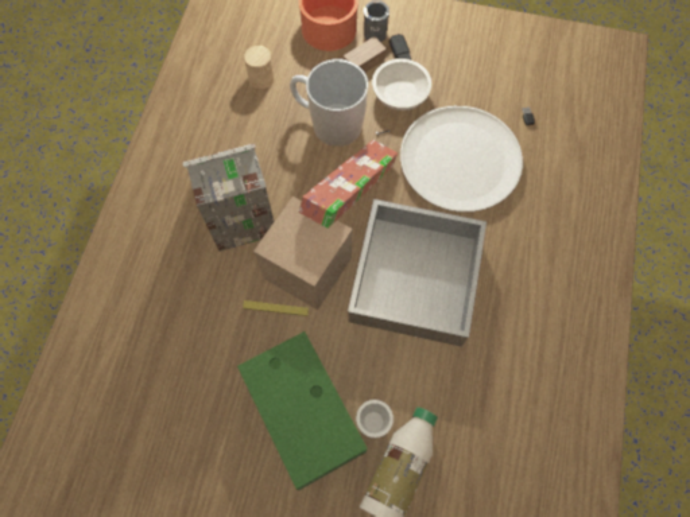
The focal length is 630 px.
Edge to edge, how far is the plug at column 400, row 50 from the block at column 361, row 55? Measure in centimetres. roughly 1.5 cm
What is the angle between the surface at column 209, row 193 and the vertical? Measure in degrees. roughly 89°
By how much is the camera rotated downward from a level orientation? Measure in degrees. roughly 68°
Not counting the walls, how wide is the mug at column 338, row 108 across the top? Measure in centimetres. roughly 8.4 cm
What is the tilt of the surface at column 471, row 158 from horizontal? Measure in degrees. roughly 0°
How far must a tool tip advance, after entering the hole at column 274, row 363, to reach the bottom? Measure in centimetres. roughly 0.6 cm
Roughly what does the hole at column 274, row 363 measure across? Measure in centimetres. roughly 1.5 cm
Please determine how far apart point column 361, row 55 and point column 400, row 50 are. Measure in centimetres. roughly 6.8 cm
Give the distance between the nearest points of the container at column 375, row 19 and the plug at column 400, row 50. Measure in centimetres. roughly 1.0 cm
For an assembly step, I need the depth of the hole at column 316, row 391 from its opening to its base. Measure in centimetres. roughly 0.8 cm
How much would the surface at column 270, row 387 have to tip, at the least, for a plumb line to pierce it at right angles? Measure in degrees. roughly 0°
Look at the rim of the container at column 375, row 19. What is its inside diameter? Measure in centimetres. roughly 3.3 cm
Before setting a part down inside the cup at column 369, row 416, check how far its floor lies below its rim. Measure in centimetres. roughly 3.2 cm
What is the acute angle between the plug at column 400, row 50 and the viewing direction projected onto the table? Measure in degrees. roughly 16°
